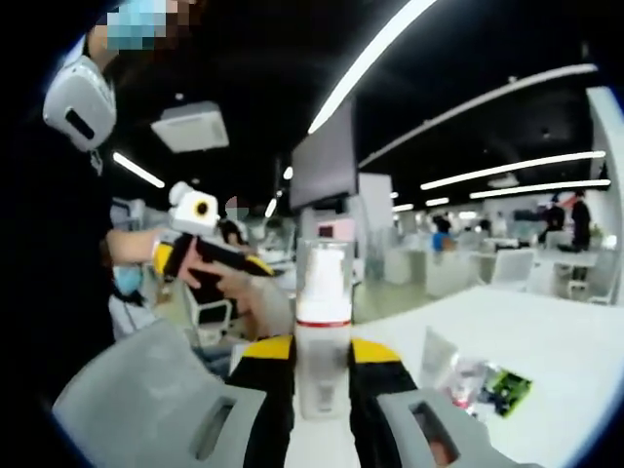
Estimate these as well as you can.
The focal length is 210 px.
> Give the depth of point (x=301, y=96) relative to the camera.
Maybe 216.4 cm.
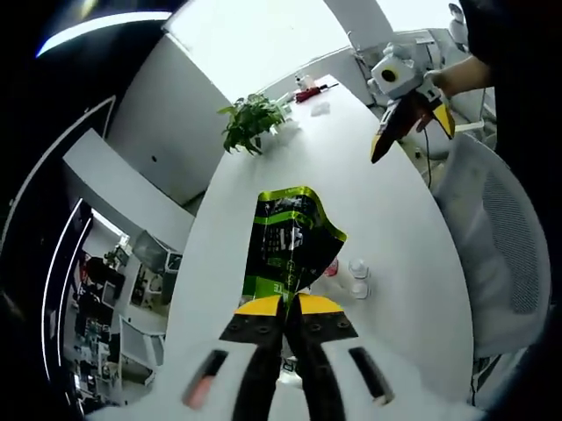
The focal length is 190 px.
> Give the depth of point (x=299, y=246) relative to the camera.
Maybe 11.8 cm.
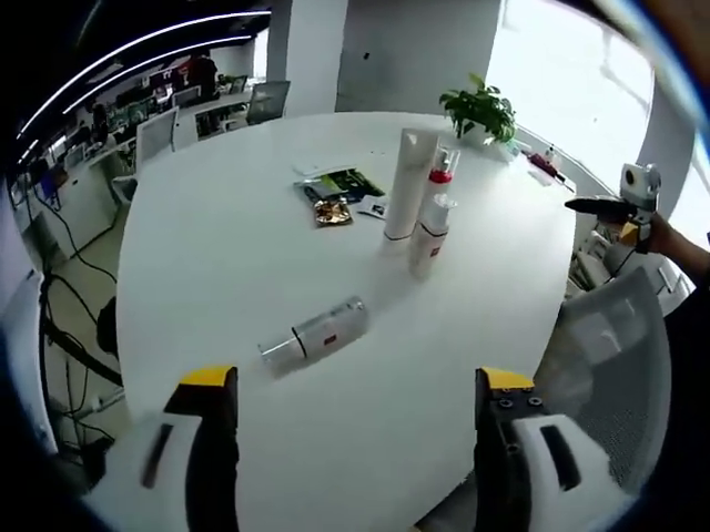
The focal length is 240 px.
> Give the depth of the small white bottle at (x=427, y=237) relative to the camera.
Maybe 26.9 cm.
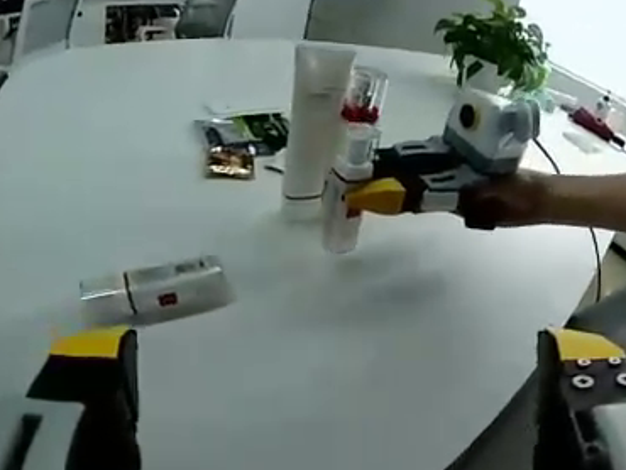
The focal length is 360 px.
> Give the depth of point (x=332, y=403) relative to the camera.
Maybe 23.9 cm.
